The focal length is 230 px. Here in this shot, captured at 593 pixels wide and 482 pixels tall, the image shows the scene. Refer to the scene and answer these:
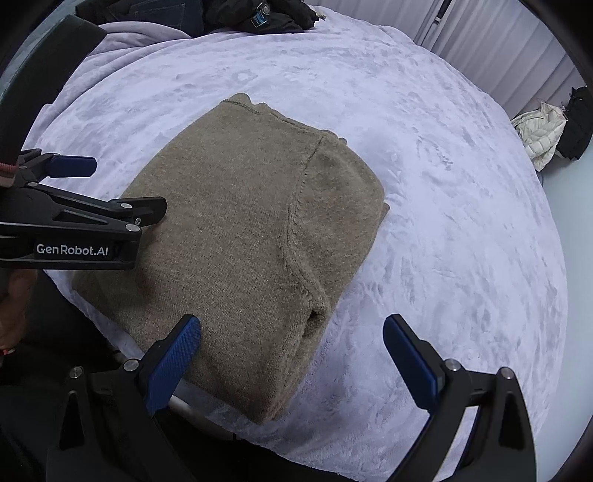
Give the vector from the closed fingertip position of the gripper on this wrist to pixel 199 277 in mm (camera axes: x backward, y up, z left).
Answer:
(-5, 20, 59)

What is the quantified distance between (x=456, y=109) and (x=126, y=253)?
0.735 metres

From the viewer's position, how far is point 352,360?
6.41 inches

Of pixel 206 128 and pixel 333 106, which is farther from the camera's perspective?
pixel 333 106

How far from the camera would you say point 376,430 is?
14.2 cm

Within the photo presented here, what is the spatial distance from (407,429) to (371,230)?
0.624 ft

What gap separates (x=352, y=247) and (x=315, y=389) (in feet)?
0.369

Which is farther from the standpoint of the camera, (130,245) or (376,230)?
(376,230)

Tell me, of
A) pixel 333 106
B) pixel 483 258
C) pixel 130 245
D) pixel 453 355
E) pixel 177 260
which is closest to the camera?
pixel 130 245

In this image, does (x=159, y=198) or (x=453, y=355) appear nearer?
(x=159, y=198)

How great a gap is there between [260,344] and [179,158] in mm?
169

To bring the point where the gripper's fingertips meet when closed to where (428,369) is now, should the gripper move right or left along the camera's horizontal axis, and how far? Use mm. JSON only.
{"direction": "right", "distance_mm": 48}

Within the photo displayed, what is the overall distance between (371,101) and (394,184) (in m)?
0.207

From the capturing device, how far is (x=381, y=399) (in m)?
0.152

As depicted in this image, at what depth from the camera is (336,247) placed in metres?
0.156

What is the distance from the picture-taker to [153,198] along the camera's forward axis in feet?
0.406

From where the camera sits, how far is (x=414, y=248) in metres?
0.212

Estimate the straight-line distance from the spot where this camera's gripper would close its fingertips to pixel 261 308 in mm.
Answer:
19

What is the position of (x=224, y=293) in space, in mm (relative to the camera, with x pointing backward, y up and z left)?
(-132, -26, 40)

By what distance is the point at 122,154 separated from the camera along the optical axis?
20.6 centimetres

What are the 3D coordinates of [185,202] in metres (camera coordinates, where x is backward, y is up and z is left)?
(-0.159, 0.037, 0.082)

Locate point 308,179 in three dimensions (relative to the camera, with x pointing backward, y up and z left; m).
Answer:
(-0.191, 0.063, -0.015)

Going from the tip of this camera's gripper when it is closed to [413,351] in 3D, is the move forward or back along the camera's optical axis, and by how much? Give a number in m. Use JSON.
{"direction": "back", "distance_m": 0.054}

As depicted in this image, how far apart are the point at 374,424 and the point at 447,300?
14.3cm

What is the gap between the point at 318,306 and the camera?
0.120 metres

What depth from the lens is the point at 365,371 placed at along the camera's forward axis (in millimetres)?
160

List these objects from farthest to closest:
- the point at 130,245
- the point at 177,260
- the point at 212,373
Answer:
the point at 177,260
the point at 212,373
the point at 130,245
